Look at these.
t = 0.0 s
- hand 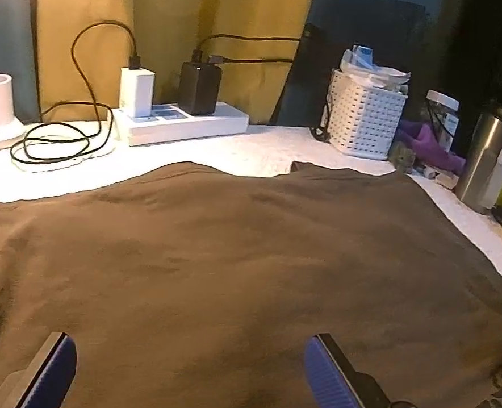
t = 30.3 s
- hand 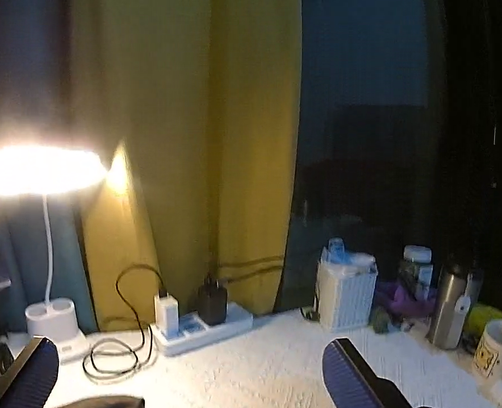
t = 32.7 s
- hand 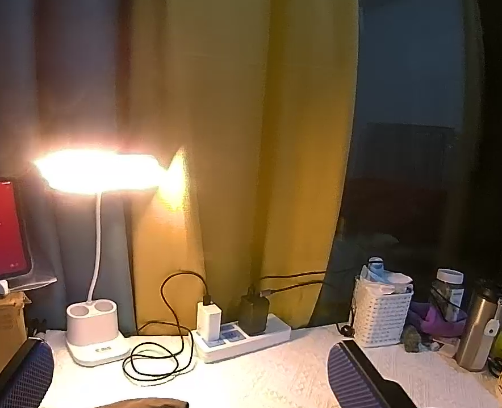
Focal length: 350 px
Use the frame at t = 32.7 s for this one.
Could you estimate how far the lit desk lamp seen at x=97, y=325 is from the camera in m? 0.525 m.
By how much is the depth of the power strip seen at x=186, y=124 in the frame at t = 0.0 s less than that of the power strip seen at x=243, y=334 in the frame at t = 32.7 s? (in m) 0.171 m.
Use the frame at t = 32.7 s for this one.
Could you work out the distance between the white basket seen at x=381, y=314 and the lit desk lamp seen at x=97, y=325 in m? 0.522 m.
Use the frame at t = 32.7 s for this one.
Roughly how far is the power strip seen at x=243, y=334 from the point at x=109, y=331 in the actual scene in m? 0.241 m.
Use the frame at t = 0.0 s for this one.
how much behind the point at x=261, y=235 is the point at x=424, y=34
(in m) 0.468 m.
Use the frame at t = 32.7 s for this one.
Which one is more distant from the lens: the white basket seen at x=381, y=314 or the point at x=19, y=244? The white basket seen at x=381, y=314.
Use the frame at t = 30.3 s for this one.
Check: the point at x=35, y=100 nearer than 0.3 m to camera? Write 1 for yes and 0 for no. 0
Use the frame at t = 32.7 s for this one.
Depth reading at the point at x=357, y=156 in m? 0.739 m.
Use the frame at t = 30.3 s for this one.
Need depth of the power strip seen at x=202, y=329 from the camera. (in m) 0.586 m.
